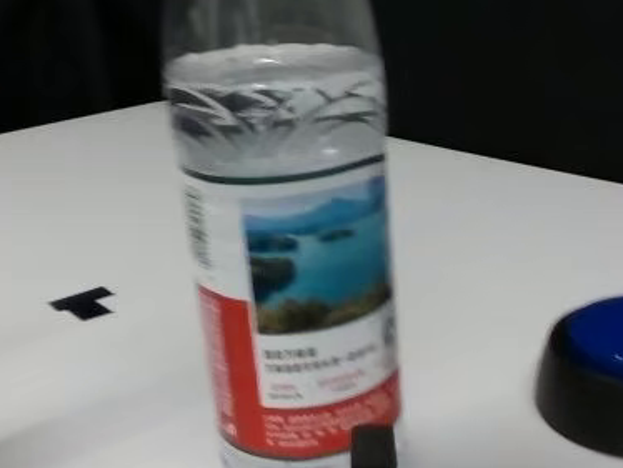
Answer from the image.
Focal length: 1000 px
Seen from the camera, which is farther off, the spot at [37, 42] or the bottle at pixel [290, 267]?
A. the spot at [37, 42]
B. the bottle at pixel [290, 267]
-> A
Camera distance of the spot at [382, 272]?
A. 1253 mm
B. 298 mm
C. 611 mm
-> B
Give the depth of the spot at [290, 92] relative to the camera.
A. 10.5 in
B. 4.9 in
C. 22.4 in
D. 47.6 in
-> A
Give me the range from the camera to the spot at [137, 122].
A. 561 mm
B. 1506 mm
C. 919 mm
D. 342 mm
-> C
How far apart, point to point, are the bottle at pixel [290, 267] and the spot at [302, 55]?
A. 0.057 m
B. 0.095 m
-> A
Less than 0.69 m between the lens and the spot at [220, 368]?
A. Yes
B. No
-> A
